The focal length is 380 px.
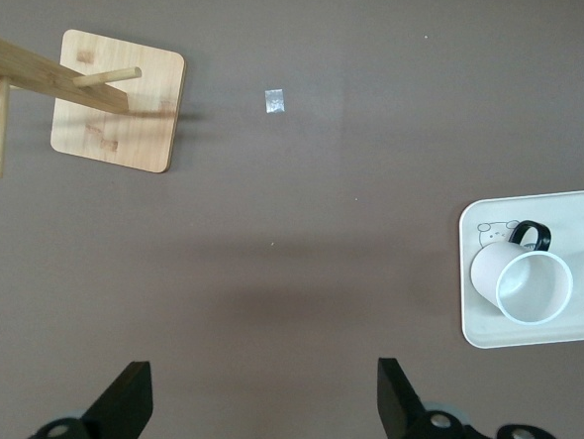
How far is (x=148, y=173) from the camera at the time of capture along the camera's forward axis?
527 mm

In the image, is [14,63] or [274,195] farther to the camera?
[274,195]

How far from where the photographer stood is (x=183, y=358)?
22.12 inches

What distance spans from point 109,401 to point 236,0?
0.511m

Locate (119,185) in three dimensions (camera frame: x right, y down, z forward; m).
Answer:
(-0.239, -0.047, 0.529)

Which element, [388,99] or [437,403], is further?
[437,403]

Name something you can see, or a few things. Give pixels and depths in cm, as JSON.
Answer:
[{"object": "tray", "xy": [468, 278], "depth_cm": 54.8}, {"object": "cup", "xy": [523, 281], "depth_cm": 55.2}]

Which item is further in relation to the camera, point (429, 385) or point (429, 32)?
point (429, 385)

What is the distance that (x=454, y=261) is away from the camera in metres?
0.545

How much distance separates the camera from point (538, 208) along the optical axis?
53.5cm

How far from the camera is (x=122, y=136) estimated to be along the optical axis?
0.510 m

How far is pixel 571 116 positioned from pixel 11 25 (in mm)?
757

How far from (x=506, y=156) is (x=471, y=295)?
0.202m

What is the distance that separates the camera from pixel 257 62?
0.508 m

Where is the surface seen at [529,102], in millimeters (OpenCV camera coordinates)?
(321, -158, 517)

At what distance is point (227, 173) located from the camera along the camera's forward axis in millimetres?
527

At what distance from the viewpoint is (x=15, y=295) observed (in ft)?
1.801

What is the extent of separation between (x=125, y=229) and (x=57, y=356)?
0.221 meters
